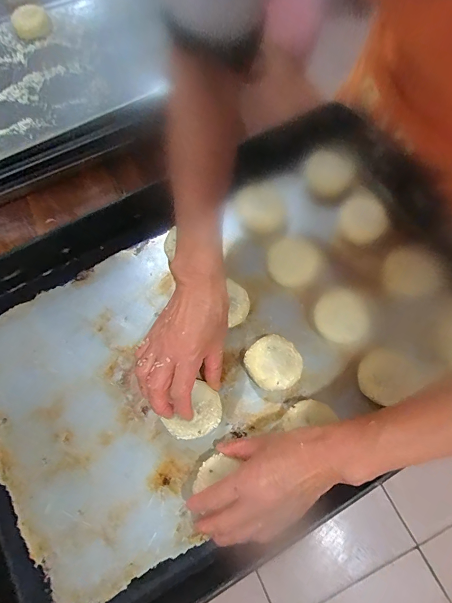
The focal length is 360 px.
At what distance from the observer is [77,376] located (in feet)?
1.29

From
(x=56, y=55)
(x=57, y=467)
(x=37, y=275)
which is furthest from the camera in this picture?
(x=56, y=55)

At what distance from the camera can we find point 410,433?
241 mm

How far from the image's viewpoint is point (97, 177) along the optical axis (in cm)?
55.0

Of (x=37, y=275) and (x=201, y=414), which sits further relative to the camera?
(x=37, y=275)

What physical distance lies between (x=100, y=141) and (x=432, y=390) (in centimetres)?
52.9

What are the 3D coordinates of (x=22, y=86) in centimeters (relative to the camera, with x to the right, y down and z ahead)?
(-32.7, -34.2, 61.1)

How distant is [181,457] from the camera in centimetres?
35.3

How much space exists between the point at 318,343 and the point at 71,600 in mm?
346

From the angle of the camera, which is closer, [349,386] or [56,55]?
[349,386]

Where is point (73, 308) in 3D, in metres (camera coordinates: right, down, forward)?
(-0.180, 0.010, 0.425)

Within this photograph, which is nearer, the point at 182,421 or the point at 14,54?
the point at 182,421

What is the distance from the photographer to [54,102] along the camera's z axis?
58.1cm

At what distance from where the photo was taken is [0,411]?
1.215ft

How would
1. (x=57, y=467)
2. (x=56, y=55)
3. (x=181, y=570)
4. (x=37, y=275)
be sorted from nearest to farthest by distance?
(x=181, y=570) → (x=57, y=467) → (x=37, y=275) → (x=56, y=55)

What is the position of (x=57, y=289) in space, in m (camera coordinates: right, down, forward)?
(-0.204, -0.013, 0.437)

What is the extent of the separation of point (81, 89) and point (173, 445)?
0.55 meters

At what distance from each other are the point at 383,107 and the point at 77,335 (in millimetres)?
474

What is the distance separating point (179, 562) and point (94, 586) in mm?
79

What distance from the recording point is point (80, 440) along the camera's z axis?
0.36 metres

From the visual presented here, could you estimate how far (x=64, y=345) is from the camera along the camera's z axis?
0.41 meters

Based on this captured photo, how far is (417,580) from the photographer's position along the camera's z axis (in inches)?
37.97

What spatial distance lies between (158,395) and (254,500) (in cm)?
12.1
